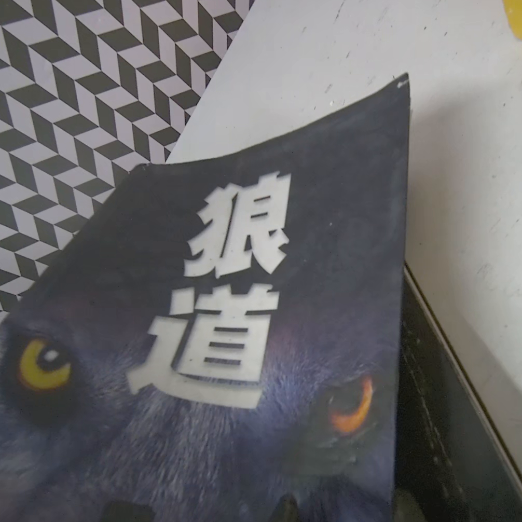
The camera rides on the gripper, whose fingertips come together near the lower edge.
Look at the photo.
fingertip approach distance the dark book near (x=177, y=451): 2.1 cm.
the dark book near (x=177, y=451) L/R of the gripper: Left.
